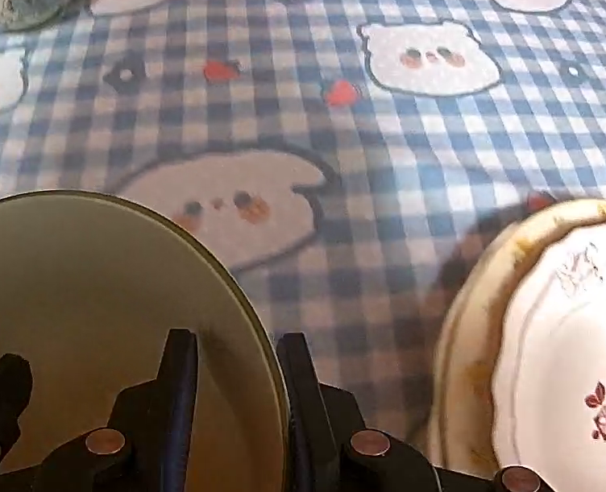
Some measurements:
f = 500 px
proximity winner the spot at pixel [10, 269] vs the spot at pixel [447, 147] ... the spot at pixel [10, 269]
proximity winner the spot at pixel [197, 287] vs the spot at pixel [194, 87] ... the spot at pixel [197, 287]
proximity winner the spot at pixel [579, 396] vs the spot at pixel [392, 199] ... the spot at pixel [579, 396]
